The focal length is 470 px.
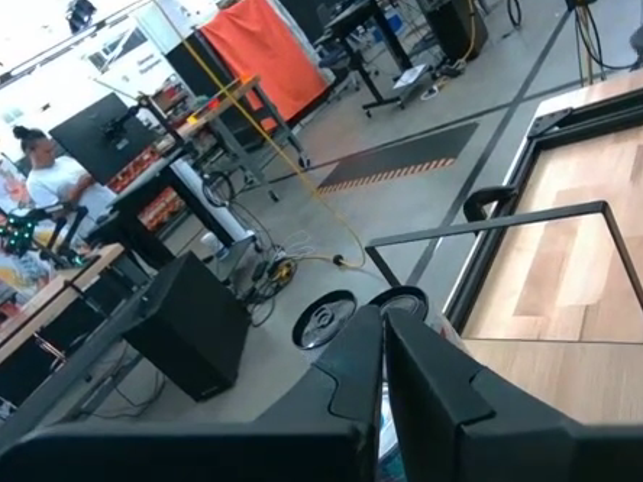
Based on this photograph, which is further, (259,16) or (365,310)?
(259,16)

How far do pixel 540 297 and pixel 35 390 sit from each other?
115.16 inches

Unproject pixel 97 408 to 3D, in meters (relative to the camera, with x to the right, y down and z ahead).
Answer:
(-1.360, 1.023, 2.882)

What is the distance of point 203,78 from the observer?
450.7 centimetres

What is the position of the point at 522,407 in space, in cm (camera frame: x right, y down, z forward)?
(2.6, 2.2, 6.0)

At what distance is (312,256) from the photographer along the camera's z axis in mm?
3059

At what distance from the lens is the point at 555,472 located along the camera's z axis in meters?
0.037

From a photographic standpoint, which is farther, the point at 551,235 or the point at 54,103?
the point at 54,103

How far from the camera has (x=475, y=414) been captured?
59 mm

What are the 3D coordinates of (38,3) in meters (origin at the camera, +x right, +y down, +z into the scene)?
(-2.591, -2.176, 4.376)

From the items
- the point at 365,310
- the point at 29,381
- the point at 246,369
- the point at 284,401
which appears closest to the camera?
the point at 284,401

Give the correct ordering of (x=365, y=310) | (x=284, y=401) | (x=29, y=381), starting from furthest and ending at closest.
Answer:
(x=29, y=381), (x=365, y=310), (x=284, y=401)

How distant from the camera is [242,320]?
111.48 inches

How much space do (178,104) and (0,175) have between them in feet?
5.200

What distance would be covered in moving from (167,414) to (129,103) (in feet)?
7.223

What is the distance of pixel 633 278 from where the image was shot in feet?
0.985

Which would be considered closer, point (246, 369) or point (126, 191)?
point (246, 369)

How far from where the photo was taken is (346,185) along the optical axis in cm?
368.9

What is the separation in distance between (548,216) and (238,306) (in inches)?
105.51

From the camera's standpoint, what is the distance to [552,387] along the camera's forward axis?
1.169 ft

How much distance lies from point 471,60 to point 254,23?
2.234m

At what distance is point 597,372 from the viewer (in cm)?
34.3

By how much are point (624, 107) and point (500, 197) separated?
230mm
